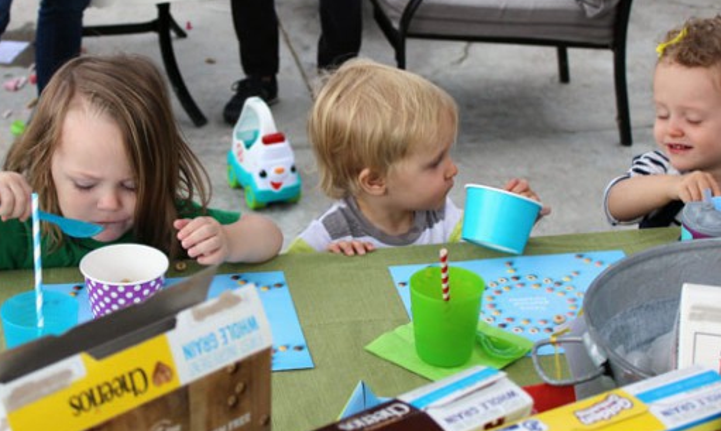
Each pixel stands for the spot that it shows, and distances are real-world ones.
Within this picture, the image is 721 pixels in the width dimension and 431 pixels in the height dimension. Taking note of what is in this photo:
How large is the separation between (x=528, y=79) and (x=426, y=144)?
307 cm

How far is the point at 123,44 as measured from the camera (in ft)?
17.4

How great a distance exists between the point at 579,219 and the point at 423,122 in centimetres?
192

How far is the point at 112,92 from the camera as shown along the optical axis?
1908 millimetres

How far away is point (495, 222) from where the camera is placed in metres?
1.88

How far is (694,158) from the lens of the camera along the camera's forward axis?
87.4 inches

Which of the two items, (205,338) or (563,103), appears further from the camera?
(563,103)

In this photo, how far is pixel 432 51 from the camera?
531 cm

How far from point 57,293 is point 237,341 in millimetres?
699

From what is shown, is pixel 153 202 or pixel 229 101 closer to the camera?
pixel 153 202

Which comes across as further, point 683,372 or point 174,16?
point 174,16

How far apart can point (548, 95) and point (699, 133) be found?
2769mm

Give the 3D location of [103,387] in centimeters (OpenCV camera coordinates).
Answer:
(-21, 14, 88)

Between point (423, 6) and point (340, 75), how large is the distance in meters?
1.91

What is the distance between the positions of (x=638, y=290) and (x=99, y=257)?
2.45 ft

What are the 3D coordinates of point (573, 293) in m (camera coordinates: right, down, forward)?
(0.35, 0.13, 1.80)

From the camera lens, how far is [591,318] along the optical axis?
1230mm

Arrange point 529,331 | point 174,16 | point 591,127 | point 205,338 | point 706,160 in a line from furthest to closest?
point 174,16 → point 591,127 → point 706,160 → point 529,331 → point 205,338

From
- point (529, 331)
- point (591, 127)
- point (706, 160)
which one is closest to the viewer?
point (529, 331)

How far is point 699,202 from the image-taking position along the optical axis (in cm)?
173

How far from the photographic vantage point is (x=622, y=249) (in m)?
1.96

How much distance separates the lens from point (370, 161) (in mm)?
2145

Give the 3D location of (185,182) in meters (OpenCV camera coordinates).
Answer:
(-0.34, -0.06, 2.11)
